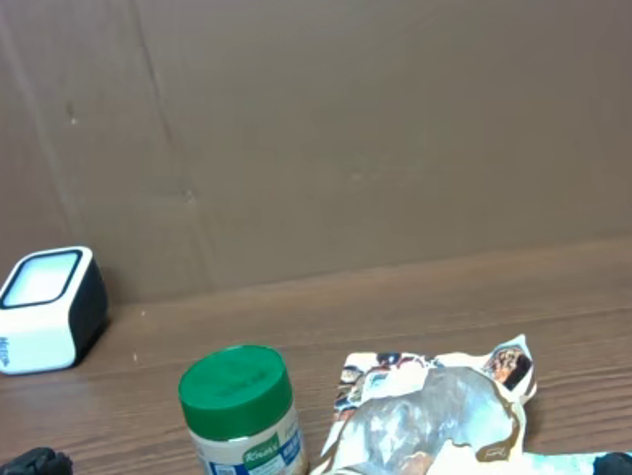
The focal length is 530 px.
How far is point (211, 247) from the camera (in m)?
0.64
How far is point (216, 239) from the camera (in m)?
0.63
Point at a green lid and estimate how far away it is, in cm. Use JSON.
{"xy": [234, 391], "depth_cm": 29.9}
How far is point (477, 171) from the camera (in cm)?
59.6
